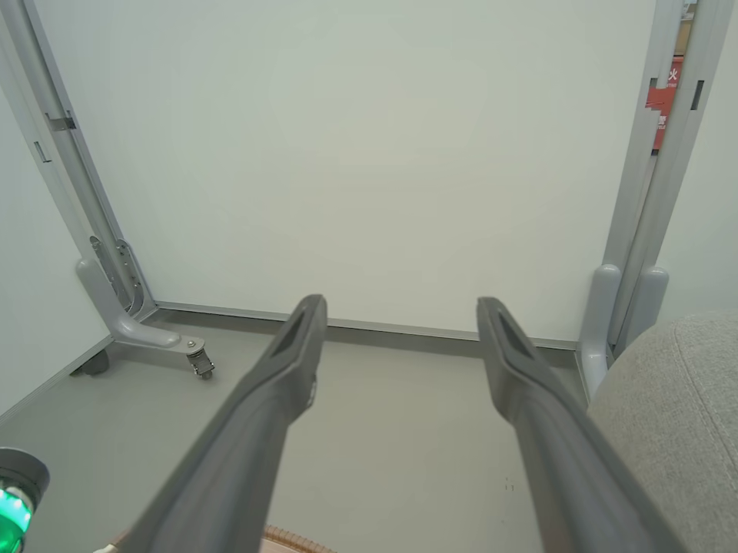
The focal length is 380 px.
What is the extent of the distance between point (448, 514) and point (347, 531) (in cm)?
13.4

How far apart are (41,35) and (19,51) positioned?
1.82 inches

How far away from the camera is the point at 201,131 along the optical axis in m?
0.658

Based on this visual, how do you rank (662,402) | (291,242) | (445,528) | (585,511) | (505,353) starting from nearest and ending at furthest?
1. (585,511)
2. (505,353)
3. (662,402)
4. (445,528)
5. (291,242)

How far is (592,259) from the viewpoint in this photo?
0.566m

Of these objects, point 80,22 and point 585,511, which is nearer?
point 585,511

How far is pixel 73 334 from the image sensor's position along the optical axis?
0.717 meters

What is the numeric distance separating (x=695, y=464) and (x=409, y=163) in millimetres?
488

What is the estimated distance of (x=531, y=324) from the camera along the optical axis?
0.650m

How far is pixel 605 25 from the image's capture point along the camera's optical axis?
0.431m

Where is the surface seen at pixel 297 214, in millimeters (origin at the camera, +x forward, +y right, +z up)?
(682, -127, 110)

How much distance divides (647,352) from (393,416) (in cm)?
42.5

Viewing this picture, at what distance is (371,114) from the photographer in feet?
1.850

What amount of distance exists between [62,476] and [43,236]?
0.402 m

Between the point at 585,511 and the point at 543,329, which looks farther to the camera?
the point at 543,329

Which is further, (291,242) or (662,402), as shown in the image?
(291,242)

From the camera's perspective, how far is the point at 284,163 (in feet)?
2.106

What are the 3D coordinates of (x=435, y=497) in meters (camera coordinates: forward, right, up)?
(0.510, 0.091, -0.304)

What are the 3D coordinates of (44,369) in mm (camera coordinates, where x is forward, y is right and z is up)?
(674, -574, -166)

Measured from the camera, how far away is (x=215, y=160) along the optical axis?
26.71 inches

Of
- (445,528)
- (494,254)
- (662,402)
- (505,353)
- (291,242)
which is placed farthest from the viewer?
(291,242)

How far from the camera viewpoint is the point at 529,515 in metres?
0.475

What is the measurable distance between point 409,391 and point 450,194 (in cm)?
35.7
